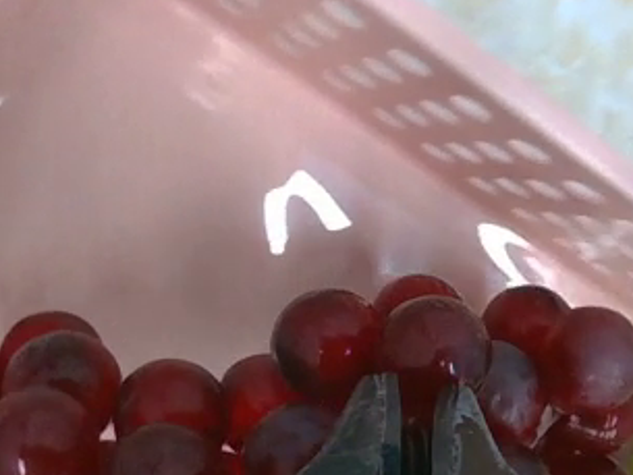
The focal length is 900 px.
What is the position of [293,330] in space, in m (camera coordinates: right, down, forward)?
(-0.004, 0.016, 0.155)

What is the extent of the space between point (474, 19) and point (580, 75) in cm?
3.5

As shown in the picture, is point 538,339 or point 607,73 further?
point 607,73

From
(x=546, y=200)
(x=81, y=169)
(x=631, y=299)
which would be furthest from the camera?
(x=631, y=299)

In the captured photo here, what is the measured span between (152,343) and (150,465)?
88 mm

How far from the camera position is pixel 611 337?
0.502ft

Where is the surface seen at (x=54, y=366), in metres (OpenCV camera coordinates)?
(-0.044, 0.022, 0.158)

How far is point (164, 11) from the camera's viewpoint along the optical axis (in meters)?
0.222

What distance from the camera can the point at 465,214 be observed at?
9.60 inches

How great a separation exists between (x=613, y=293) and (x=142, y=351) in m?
0.130

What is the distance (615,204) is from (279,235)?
91 mm

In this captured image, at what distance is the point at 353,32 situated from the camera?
6.98 inches

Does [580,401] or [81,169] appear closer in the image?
[580,401]

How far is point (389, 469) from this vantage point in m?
0.101

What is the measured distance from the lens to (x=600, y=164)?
16.5cm

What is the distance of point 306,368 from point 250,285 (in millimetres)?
84

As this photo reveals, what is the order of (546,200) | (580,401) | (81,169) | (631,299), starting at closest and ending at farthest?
(580,401) < (546,200) < (81,169) < (631,299)

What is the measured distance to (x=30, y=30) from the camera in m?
0.216

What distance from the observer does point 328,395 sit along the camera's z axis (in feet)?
0.499

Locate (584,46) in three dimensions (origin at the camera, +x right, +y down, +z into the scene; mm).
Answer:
(75, -53, 248)

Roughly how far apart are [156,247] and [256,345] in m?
0.036

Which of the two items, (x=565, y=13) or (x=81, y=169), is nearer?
(x=81, y=169)

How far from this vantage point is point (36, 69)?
0.714 ft
